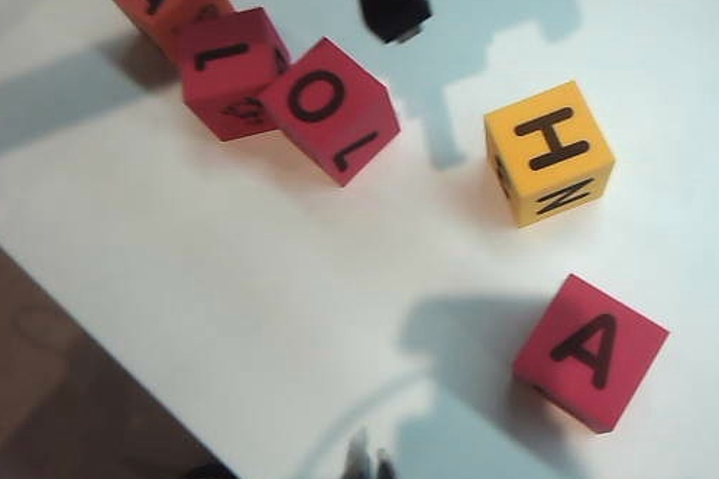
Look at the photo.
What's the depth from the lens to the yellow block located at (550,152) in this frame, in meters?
The yellow block located at (550,152) sits about 0.325 m away.
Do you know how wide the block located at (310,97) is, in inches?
About 2.6 in, judging by the image.
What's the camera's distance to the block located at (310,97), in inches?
Close to 13.8 in.
